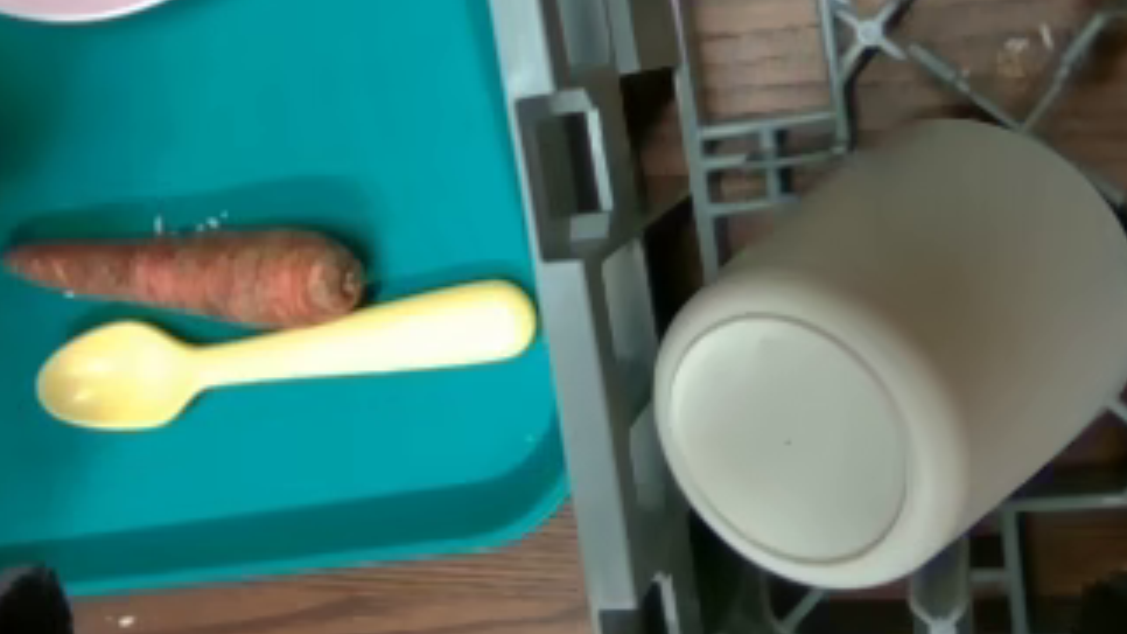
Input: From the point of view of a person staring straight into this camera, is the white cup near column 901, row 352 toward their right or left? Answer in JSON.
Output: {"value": "left"}
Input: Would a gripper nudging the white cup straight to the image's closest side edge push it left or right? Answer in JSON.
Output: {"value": "right"}
